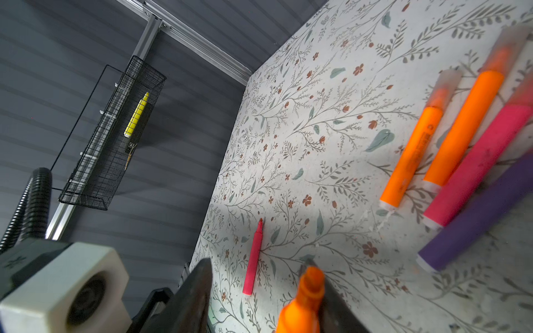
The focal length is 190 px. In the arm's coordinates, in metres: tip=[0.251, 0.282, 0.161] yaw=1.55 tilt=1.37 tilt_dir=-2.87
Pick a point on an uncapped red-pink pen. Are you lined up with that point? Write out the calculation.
Uncapped red-pink pen: at (253, 259)
Spot straight below the gripper: (399, 298)
Gap right in the picture: about -0.203 m
Gap up in the picture: about 0.080 m
Picture right, in the arm's axes = (cos(yaw), sin(yaw)) = (cos(1.55), sin(1.55)) = (0.021, 1.000)
Picture up, in the arm's axes = (-sin(yaw), cos(yaw)) = (-1.000, 0.021)
Move = gap right * picture right + gap up * picture up = -0.203 * (0.021, 1.000) + 0.080 * (-1.000, 0.021) = (-0.084, -0.201) m
Target = tip + move = (0.251, 0.282) + (-0.084, -0.201) = (0.167, 0.081) m
Length of the move = sqrt((-0.084)^2 + (-0.201)^2) = 0.218 m
Lined up (within 0.02 m)? 0.218 >= 0.02, so no
